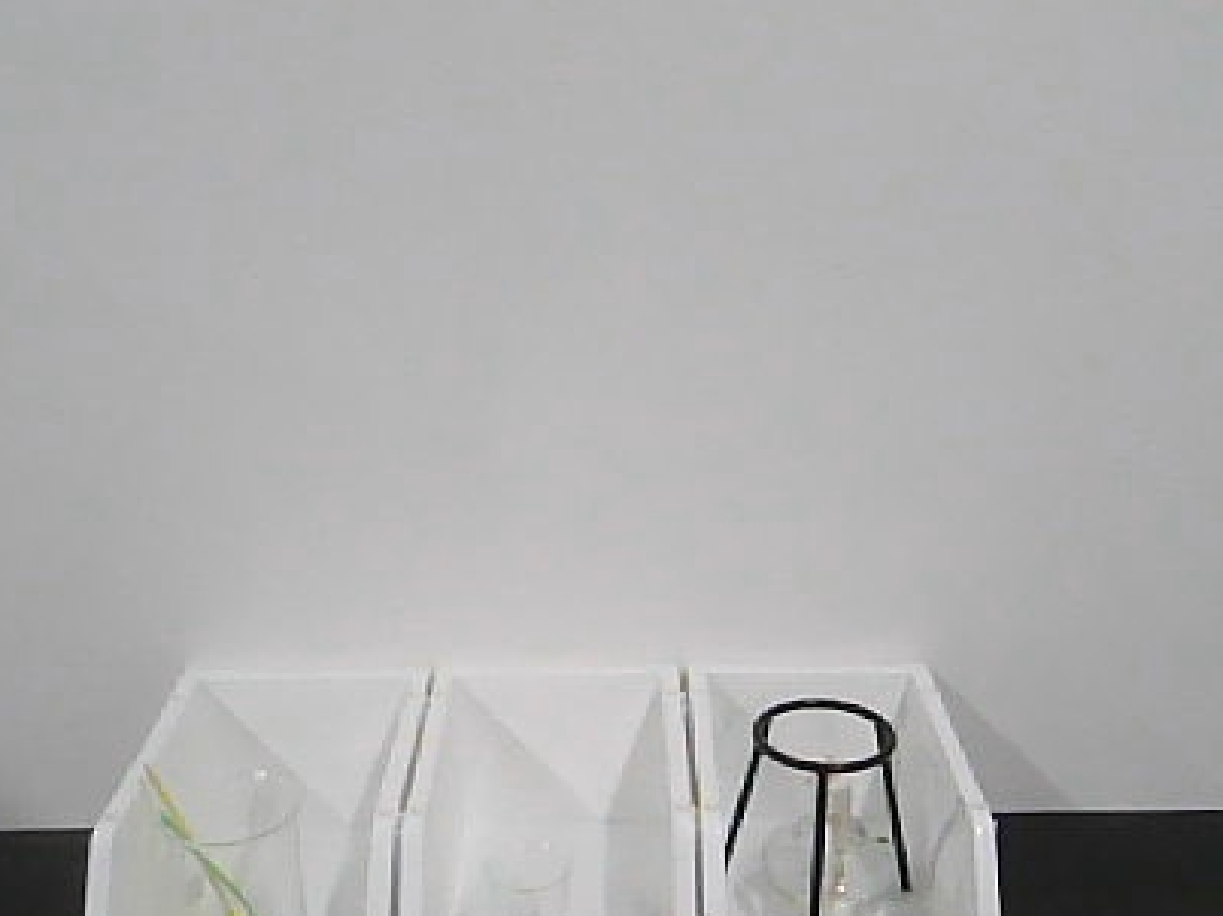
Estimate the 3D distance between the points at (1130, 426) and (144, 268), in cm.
58.4
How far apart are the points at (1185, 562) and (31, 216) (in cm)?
71.4
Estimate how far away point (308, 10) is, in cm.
79.3
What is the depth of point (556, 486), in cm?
90.2
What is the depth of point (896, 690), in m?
0.94
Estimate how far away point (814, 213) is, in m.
0.84
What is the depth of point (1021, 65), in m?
0.81
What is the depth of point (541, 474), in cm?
90.0
